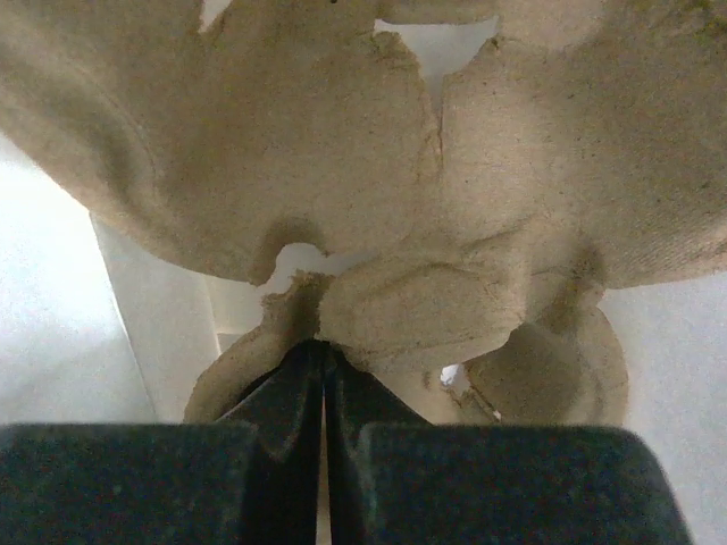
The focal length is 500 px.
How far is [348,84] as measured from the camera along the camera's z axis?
0.107m

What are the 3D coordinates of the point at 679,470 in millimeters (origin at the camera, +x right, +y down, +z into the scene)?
(128, 81, 206)

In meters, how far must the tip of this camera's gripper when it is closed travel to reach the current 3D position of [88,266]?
0.079

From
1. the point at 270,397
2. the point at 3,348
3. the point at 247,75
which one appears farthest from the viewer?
the point at 3,348

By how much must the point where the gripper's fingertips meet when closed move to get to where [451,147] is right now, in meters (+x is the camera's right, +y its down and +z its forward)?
(0.032, -0.046, -0.035)

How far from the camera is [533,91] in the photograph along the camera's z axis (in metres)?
0.110

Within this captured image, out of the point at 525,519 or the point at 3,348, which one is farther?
the point at 3,348

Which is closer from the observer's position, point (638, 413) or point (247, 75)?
point (247, 75)

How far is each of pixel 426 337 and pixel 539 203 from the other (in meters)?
0.042

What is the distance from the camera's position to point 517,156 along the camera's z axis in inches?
4.55

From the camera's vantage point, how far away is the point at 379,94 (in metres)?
0.107

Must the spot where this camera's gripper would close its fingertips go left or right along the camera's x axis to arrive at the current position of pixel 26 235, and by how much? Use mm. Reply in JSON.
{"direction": "left", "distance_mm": 92}

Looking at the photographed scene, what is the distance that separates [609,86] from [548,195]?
2.6cm

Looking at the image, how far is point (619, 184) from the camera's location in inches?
4.55

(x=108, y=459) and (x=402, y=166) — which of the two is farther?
(x=402, y=166)

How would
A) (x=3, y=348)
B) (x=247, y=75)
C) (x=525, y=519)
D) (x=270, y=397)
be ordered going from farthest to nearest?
(x=3, y=348)
(x=247, y=75)
(x=270, y=397)
(x=525, y=519)

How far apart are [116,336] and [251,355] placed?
88 millimetres

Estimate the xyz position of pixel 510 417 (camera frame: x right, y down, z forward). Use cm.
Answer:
(4.6, 4.6, 15.9)

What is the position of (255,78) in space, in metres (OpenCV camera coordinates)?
(-0.024, -0.042, 0.107)

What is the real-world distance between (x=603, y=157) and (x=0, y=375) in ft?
0.725

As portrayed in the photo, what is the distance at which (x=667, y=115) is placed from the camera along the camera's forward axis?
107 millimetres

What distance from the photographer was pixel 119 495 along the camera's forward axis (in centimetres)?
2.9

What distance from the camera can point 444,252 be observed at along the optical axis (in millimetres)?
121

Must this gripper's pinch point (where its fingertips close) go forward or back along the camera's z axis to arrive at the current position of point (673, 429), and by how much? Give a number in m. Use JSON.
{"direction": "forward", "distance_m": 0.042}

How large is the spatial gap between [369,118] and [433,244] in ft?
0.108

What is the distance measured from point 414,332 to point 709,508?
0.647 ft

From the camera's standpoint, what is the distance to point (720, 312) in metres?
0.156
